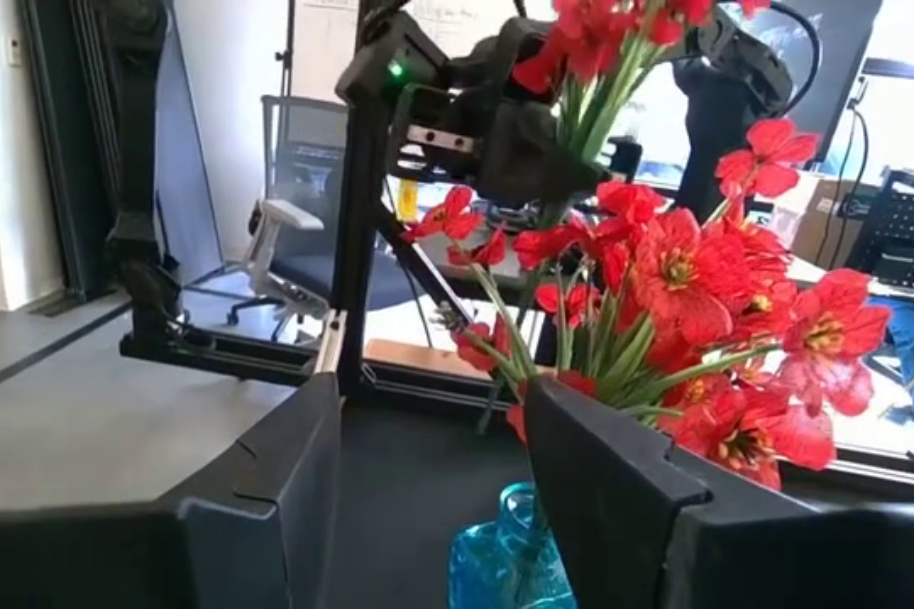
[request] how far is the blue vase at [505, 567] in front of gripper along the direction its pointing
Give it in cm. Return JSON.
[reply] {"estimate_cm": 13.5}
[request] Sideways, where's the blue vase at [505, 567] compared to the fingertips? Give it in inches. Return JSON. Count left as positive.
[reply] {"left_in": -1.8}
